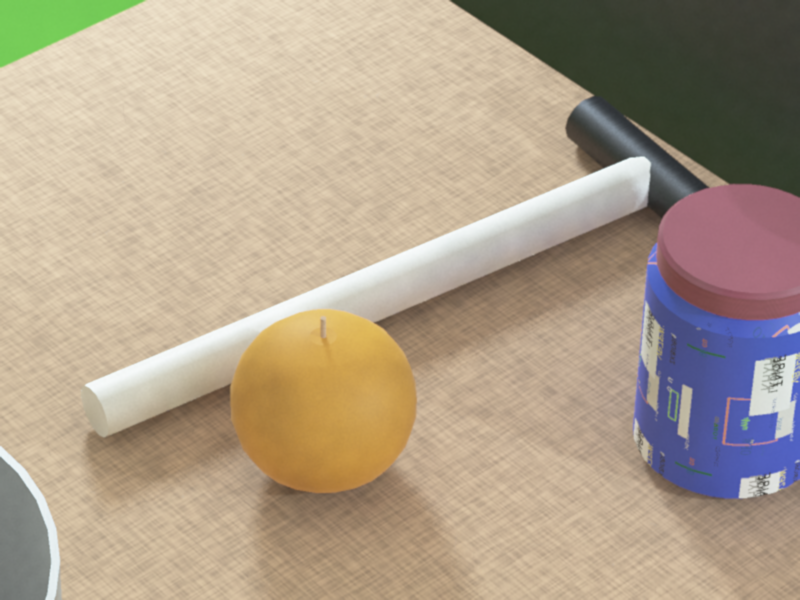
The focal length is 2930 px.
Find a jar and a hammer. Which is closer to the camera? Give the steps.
Jar: at (723, 344), depth ~ 121.9 cm
Hammer: at (420, 267), depth ~ 136.3 cm
Depths: 121.9 < 136.3
Closer: jar
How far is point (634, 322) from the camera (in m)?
1.372
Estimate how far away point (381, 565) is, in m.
1.249
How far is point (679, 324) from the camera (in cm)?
122.6
